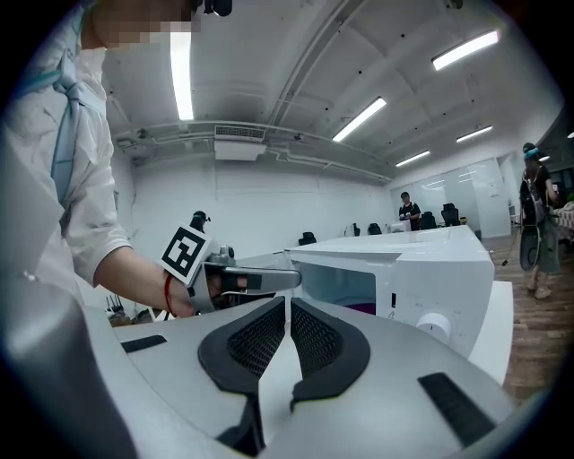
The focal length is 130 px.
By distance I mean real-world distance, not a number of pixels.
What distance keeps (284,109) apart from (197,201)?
2.414 metres

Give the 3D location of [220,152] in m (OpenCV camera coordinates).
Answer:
(-1.315, -1.498, 2.260)

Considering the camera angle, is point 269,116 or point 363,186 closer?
point 269,116

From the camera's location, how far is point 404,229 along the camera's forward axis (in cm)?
199.5

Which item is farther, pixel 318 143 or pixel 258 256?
pixel 318 143

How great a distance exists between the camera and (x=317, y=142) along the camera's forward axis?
3.054 m

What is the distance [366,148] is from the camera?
12.337 feet

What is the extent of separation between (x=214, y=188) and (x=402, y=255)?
3028 millimetres

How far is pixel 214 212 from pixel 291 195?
5.632 ft

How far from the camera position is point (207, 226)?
2420 mm

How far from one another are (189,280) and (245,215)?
271.0 cm

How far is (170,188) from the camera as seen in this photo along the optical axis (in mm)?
2182

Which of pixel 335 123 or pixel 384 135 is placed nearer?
pixel 335 123

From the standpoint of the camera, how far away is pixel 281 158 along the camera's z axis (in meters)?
2.789

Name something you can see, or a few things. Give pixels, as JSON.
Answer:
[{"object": "eggplant", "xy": [360, 308]}, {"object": "control panel", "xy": [430, 309]}]

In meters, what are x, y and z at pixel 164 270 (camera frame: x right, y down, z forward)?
(-0.170, 0.055, 0.144)

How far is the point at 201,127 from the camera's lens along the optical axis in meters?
1.877

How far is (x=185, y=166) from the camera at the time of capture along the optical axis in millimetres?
2303
